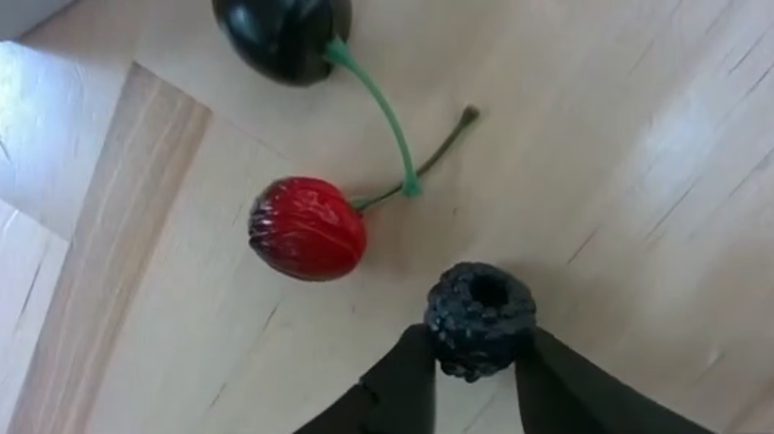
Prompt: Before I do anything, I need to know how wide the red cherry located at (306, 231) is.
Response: 2.6 cm.

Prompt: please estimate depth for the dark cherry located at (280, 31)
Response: 8.9 cm.

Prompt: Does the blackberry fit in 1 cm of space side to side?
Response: No.

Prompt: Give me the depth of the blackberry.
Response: 9.8 cm.

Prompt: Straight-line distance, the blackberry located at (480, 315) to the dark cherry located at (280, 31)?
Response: 6.8 cm.

